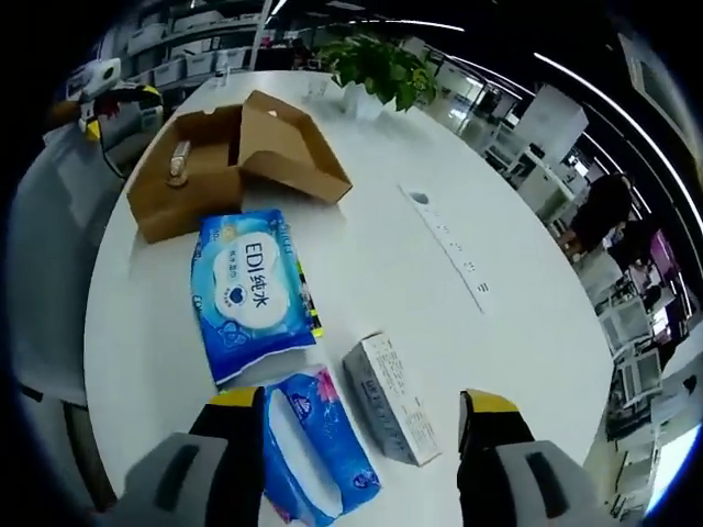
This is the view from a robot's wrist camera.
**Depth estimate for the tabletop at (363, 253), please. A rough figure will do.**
Estimated at 12 inches.

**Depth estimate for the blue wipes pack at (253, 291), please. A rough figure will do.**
Estimated at 8 inches.

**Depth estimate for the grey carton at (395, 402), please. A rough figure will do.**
Estimated at 6 inches.

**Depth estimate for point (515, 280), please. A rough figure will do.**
Estimated at 16 inches.

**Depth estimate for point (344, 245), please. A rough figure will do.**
Estimated at 12 inches.

